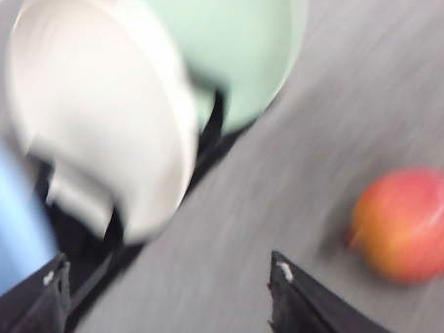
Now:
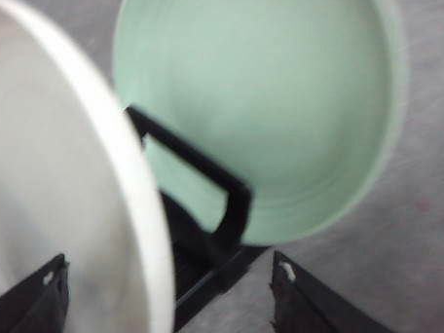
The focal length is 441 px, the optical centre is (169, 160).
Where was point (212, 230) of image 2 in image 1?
[205, 128]
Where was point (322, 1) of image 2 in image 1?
out of view
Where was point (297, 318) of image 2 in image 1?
on the gripper
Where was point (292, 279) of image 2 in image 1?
on the gripper
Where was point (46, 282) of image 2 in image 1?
on the gripper
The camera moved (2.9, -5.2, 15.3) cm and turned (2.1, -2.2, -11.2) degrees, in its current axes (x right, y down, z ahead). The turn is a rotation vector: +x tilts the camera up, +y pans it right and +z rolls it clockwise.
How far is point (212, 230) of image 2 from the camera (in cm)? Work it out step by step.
Match in image 1: (205, 128)
Lens distortion: small
Without the rotation = (205, 128) rotated by (-2.1, 2.2, 11.2) degrees = (226, 153)
Parallax in y = 153 - 230 = -77 px
Pixels from centre = 153 - 160 = -7 px
Depth = (focal length * move down - pixels from centre * move ahead) / parallax = (441 * (-5.2) - (-7) * 15.3) / (-77) = (-2293.2 - (-107.1)) / (-77) = -2186.1 / (-77) = 28.4 cm
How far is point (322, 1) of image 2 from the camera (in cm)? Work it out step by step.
Match in image 1: out of view, so can't triangulate
Estimated depth ~ 25.0 cm
